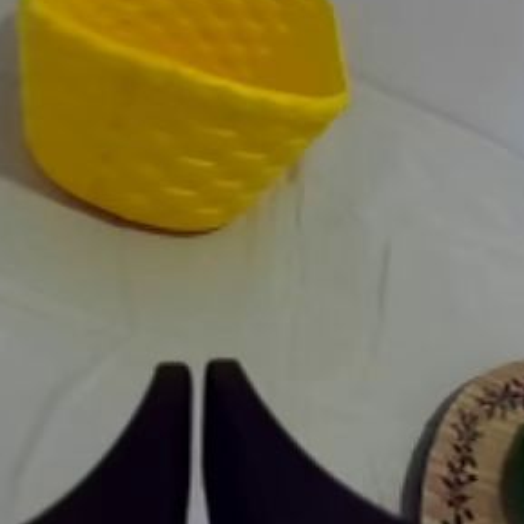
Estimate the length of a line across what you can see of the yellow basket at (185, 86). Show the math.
Physical span: about 17.3 cm
Edge pixels: (20, 12), (310, 141)
Span in the image = sqrt((310 - 20)^2 + (141 - 12)^2) = 317 px
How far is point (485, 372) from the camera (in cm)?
42.6
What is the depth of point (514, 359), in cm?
44.3
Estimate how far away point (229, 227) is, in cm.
46.1
